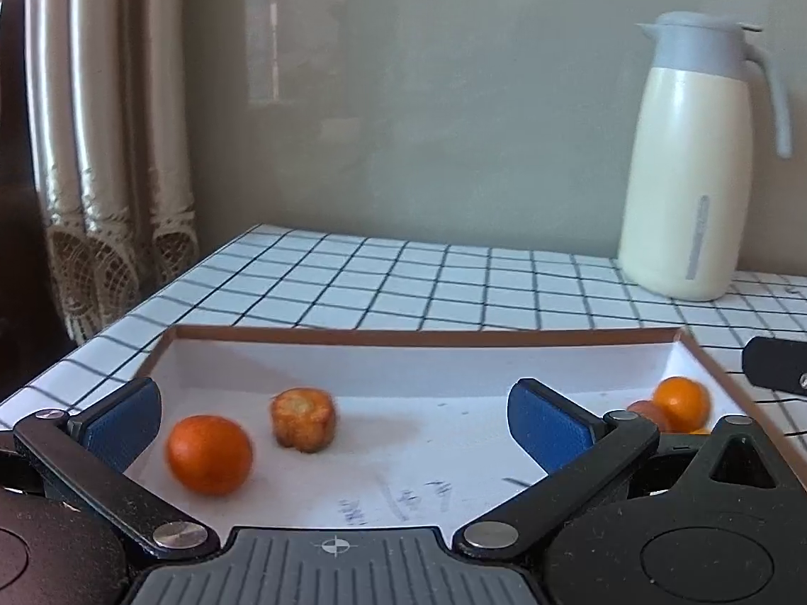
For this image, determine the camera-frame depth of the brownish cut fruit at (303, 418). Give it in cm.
27.0 cm.
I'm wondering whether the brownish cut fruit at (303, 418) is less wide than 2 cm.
No.
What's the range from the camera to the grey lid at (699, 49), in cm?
37.6 cm.
